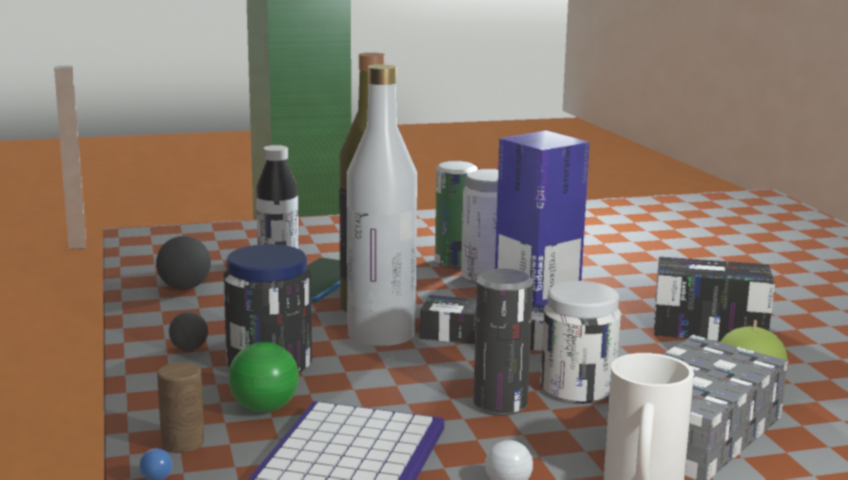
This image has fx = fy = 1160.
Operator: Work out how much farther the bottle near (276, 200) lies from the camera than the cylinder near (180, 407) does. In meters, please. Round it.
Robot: 0.5 meters
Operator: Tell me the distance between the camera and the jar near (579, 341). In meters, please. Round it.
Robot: 1.1 meters
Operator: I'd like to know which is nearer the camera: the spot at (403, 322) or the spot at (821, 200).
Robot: the spot at (403, 322)
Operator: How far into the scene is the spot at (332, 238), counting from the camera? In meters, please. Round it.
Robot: 1.6 meters
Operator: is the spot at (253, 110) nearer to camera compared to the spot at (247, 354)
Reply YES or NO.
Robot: NO
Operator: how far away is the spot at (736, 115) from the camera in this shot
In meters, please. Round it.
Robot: 4.7 meters
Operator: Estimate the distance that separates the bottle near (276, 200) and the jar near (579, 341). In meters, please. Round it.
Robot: 0.5 meters
